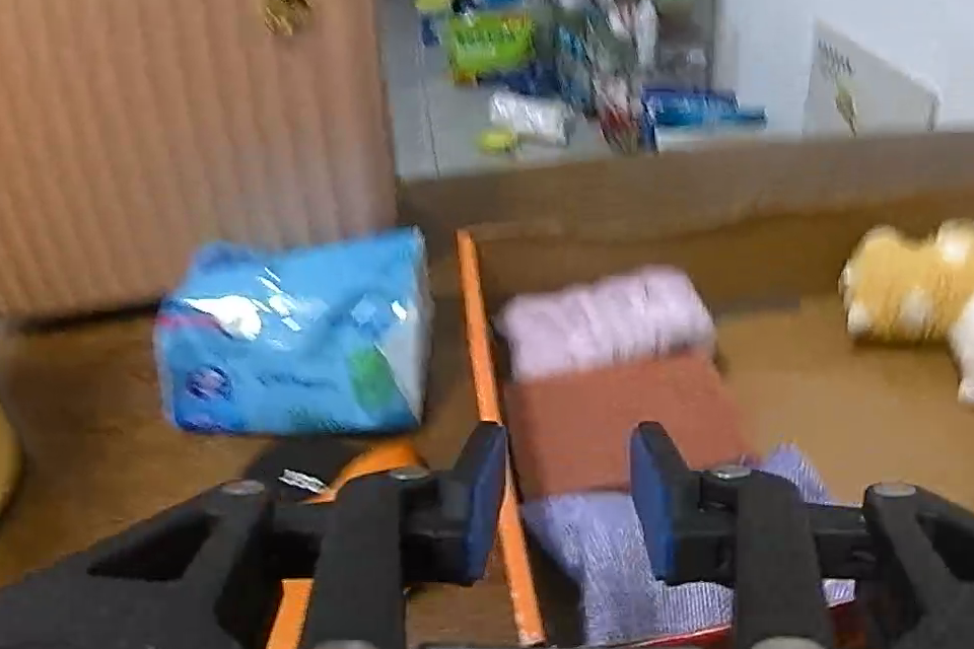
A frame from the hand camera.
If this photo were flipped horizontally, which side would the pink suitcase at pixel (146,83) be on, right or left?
Right
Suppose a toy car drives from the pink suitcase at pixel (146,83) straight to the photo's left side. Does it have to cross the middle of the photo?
No
